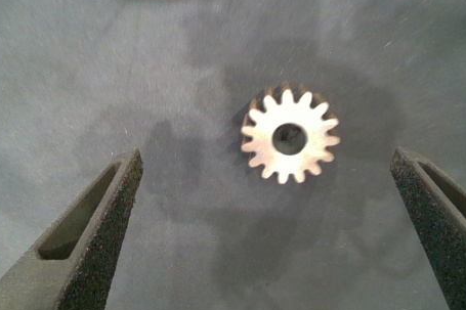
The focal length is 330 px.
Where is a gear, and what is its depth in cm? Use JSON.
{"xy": [289, 120], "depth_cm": 14.1}
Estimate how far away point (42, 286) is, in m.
0.069
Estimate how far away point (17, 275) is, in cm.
7.2
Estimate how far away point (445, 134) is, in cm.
15.8
